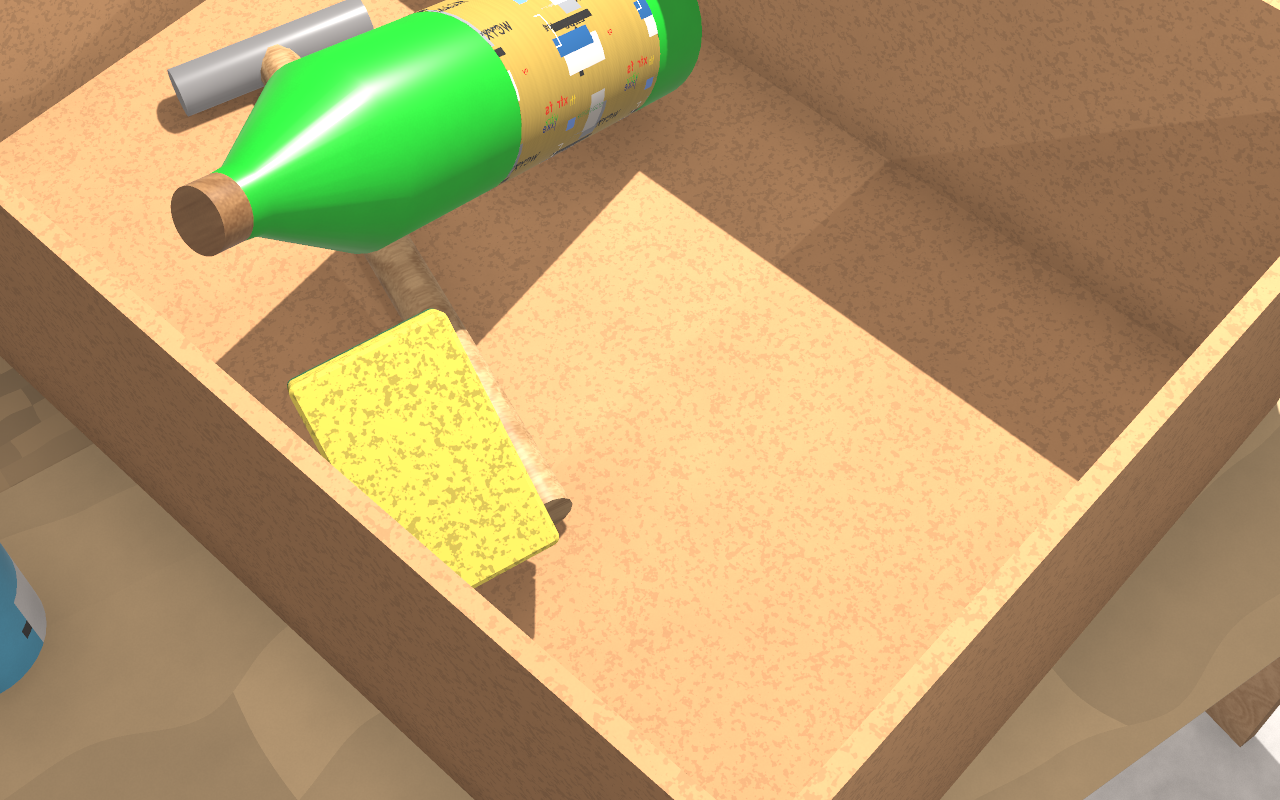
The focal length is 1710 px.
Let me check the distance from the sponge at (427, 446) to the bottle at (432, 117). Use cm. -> 14.0 cm
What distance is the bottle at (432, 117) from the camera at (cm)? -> 72.4 cm
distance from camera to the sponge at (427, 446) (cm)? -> 71.6 cm
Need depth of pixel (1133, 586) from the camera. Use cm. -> 77.2 cm
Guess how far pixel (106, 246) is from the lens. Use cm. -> 87.7 cm
